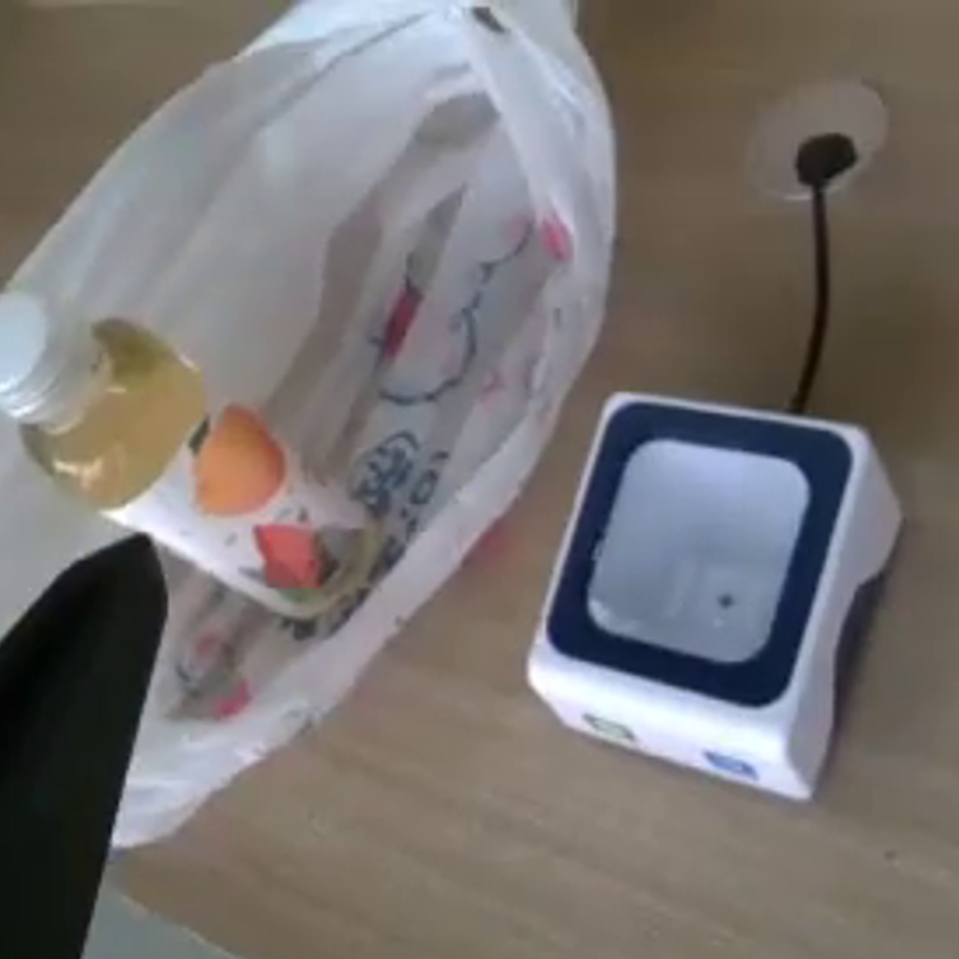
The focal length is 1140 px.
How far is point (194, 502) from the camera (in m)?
0.410
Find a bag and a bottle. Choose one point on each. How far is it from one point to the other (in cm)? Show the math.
Bag: pixel (344, 222), depth ~ 53.4 cm
Bottle: pixel (180, 467), depth ~ 39.7 cm
Difference in the image plane ~ 13.9 cm
Depth difference = 53.4 - 39.7 = 13.7 cm
Total distance = sqrt(difference in the image plane**2 + depth difference**2) = sqrt(13.9**2 + 13.7**2) = 19.5 cm
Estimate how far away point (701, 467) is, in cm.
37.5
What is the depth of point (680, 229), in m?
0.496
